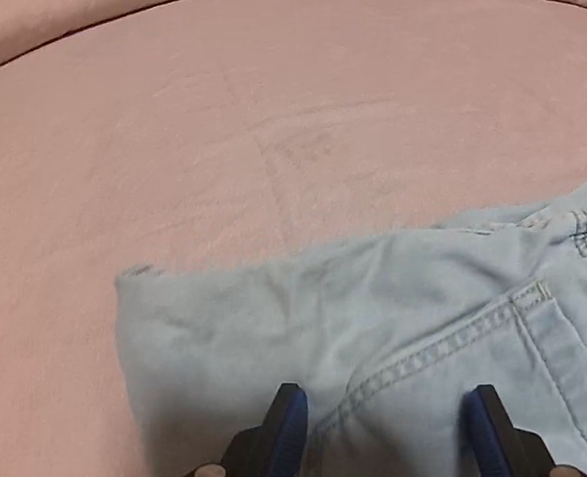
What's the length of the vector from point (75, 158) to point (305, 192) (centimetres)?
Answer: They're about 13.1 centimetres apart.
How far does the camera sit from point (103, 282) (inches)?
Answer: Approximately 6.0 inches.
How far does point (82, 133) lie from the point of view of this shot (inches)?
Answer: About 8.5 inches from the camera.
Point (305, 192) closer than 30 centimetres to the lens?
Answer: Yes.
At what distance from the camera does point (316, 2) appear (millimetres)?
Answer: 334 millimetres from the camera.
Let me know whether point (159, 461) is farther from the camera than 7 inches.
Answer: No.
